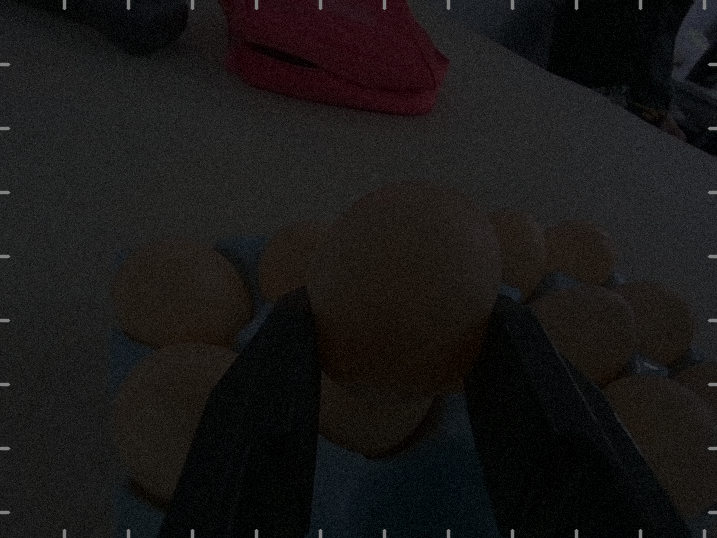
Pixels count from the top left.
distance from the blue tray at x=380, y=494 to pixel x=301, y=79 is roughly 321 mm
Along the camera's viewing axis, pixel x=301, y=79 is 353 mm out.
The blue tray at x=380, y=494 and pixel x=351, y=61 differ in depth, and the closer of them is the blue tray at x=380, y=494.
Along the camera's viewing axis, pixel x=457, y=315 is 78 mm out.
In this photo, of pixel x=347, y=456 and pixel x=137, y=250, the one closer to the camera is pixel x=347, y=456.
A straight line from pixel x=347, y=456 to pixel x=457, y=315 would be 52 mm long.
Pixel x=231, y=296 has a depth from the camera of 146 mm.
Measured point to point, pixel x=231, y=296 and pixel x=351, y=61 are 275 mm apart.
